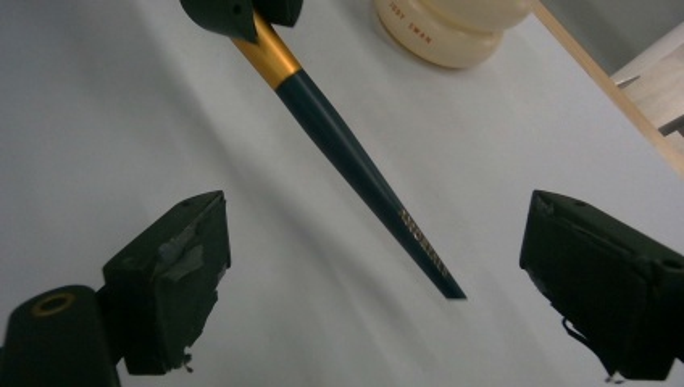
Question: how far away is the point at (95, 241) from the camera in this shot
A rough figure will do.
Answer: roughly 13 cm

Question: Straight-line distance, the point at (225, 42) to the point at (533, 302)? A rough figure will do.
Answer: roughly 22 cm

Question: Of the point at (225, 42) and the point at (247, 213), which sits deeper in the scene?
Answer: the point at (225, 42)

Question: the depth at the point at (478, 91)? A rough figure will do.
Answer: roughly 26 cm

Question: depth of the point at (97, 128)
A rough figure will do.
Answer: roughly 15 cm

